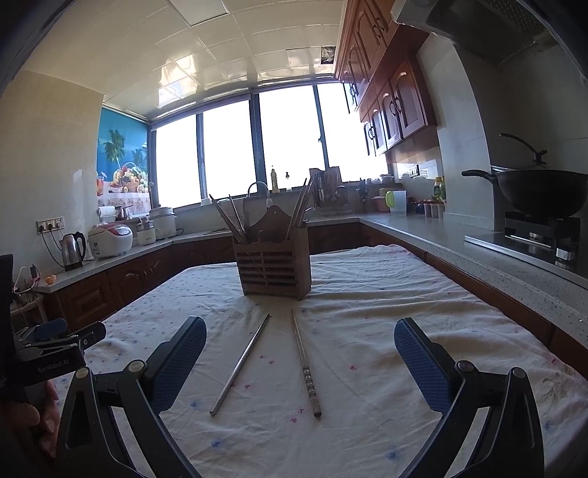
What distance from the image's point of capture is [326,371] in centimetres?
22.5

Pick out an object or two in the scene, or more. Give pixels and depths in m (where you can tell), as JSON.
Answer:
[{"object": "slatted wooden utensil holder", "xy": [272, 266], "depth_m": 0.443}, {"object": "wok", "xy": [540, 191]}]

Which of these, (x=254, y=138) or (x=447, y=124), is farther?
(x=254, y=138)

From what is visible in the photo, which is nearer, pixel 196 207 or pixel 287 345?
pixel 287 345

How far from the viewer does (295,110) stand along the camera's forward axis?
2.03 metres

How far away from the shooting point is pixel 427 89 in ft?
2.45

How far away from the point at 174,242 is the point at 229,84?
5.680 feet

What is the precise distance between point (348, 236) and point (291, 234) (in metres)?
1.15

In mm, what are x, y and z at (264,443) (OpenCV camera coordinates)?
(-28, 157, 136)

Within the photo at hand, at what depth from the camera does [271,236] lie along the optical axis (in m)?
0.46

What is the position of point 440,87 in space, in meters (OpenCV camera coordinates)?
(0.618, -0.719, 0.641)

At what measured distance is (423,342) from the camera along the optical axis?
7.7 cm

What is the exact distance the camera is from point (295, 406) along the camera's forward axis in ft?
0.58

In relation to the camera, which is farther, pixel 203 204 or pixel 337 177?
pixel 203 204

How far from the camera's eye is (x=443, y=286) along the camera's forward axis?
37.8 cm

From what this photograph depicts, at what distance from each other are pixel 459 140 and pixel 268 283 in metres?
0.90

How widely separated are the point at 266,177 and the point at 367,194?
3.311 feet

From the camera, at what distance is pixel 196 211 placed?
2.13m
